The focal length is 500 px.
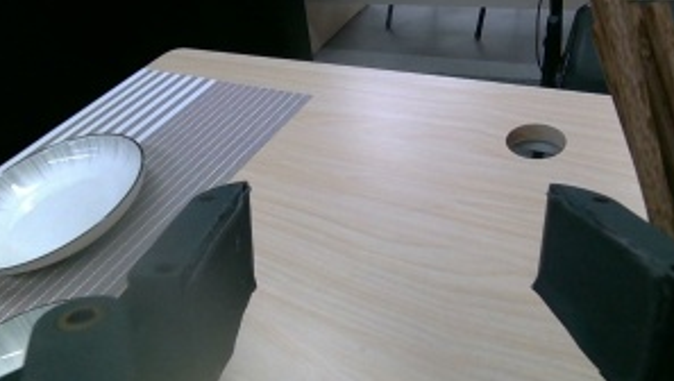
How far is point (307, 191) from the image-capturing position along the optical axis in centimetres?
43.5

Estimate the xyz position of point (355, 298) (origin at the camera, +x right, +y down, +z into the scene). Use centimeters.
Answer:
(1.3, 7.4, 34.1)

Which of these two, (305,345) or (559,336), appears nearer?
(559,336)

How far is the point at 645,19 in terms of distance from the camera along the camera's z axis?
15.7cm

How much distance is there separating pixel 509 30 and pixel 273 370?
1.89 m

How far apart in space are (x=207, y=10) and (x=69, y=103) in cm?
54.8

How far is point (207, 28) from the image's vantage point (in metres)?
1.79

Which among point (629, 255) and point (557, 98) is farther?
point (557, 98)

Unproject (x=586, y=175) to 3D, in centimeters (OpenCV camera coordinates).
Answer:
(19.6, -1.2, 37.9)

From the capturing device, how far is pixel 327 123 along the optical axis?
50.9cm

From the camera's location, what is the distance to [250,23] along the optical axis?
5.413ft

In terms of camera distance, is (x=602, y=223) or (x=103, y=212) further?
(x=103, y=212)

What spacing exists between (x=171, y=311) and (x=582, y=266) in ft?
0.22

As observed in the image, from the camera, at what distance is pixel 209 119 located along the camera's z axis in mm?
562

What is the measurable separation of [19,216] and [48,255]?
125 mm

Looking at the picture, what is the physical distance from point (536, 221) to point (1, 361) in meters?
0.38

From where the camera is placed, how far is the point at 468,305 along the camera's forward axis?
31.8 centimetres

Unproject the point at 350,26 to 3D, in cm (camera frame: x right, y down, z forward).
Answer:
(6.4, -74.3, 221.1)

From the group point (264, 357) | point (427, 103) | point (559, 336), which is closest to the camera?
point (559, 336)

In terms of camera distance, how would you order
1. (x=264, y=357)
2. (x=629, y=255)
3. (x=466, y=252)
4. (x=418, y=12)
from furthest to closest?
(x=418, y=12) > (x=466, y=252) > (x=264, y=357) > (x=629, y=255)

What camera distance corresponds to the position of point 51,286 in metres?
0.41

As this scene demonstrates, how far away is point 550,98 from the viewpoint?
46.1cm

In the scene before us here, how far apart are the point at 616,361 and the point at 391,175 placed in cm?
35.5
